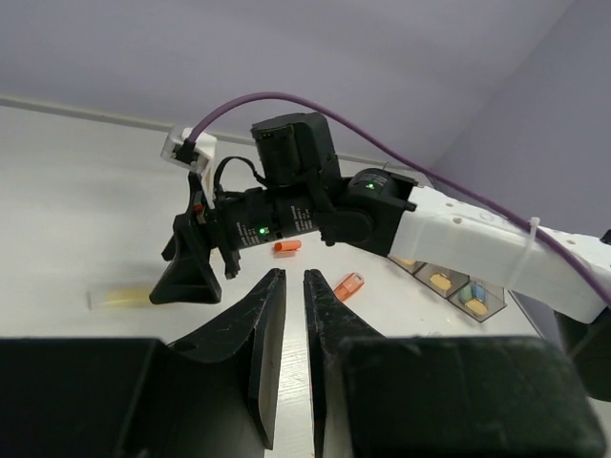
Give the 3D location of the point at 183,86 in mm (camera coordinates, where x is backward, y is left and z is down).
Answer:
(-647, 217, -258)

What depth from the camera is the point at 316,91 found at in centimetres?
74.4

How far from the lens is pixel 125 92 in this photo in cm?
62.2

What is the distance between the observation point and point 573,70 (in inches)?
30.13

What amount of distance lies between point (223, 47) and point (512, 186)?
70.1cm

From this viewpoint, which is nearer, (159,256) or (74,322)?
(74,322)

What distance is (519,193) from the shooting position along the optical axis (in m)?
0.859

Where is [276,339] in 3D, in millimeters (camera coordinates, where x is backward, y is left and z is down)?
(-127, 11, 36)

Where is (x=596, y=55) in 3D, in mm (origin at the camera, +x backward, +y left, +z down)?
(-732, -569, -353)

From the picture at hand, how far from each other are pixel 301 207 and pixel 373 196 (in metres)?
0.070

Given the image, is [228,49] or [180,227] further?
[228,49]

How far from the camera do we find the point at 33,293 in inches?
15.41

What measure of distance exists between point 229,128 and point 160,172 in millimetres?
209

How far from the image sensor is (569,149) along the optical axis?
769mm

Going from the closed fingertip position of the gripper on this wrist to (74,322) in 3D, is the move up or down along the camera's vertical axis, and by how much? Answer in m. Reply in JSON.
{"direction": "down", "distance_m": 0.076}

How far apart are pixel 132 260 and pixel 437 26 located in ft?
2.257

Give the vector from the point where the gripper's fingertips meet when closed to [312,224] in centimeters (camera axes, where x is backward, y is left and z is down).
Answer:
(-21.3, -1.0, -2.6)

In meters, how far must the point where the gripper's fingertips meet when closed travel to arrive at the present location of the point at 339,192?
0.208

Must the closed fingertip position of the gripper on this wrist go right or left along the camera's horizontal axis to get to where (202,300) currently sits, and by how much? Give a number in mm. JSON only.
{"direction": "left", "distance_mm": 103}

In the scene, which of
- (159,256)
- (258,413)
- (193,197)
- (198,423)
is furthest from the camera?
(159,256)

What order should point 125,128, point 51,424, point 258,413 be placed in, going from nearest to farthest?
point 51,424 → point 258,413 → point 125,128

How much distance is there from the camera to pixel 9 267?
0.396m

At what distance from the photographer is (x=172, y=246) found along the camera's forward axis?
0.455 meters

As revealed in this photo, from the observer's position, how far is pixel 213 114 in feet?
1.105

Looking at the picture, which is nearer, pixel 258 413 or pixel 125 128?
pixel 258 413

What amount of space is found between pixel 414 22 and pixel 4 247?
2.408ft

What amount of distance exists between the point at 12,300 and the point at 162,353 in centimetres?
44.7
